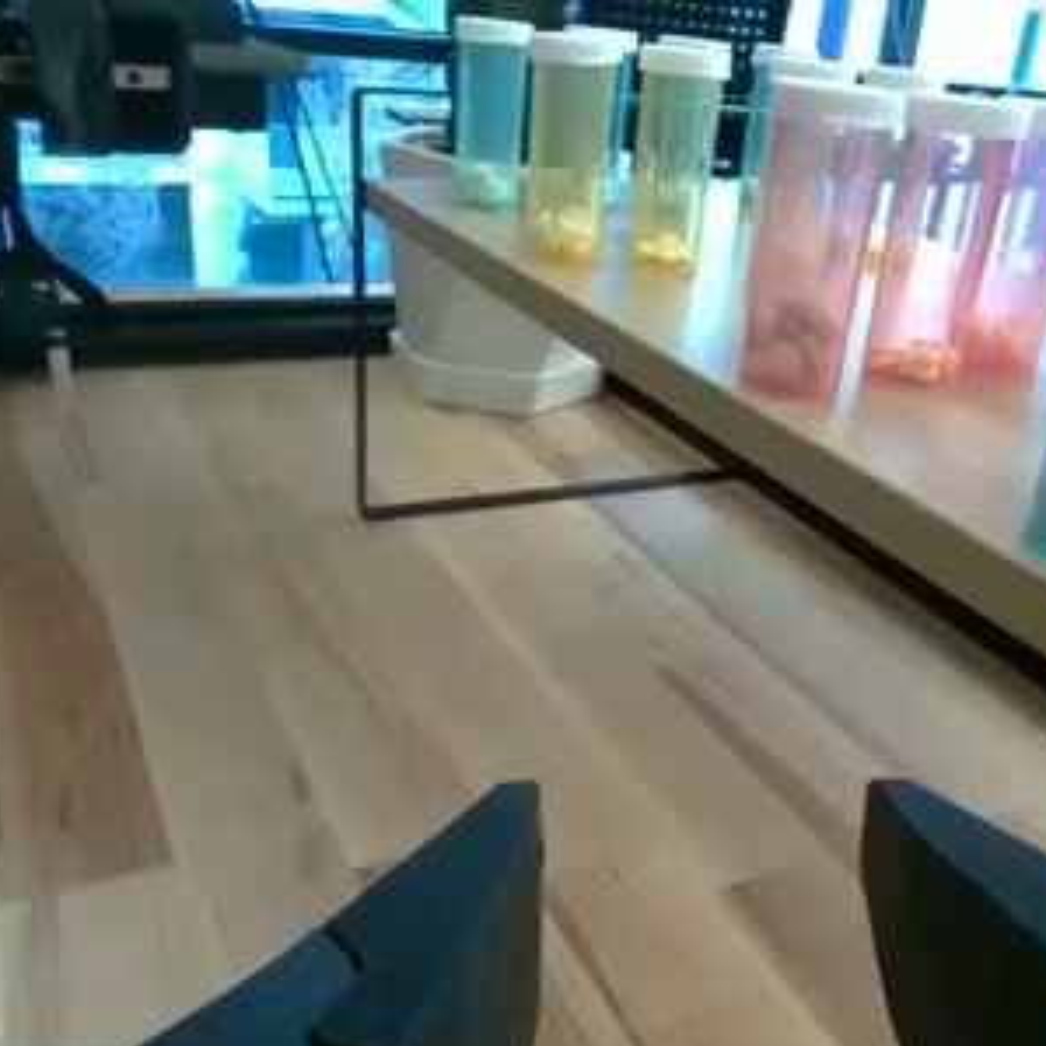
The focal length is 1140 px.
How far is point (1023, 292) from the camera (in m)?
0.269
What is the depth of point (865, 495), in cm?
20.9
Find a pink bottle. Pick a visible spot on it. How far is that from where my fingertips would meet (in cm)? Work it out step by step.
Where the fingertips would meet: pixel (724, 821), depth ≈ 10.9 cm
Pink bottle: pixel (837, 120), depth ≈ 21.5 cm
Ahead = object depth - fingertip depth = 21.5 - 10.9 = 10.6 cm
Right of the fingertips ≈ 3.2 cm
Down from the fingertips ≈ -11.5 cm
Straight-line distance = sqrt(ahead^2 + right^2 + down^2) = sqrt(10.6^2 + 3.2^2 + (-11.5)^2) = 16.0 cm
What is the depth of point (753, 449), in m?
0.238
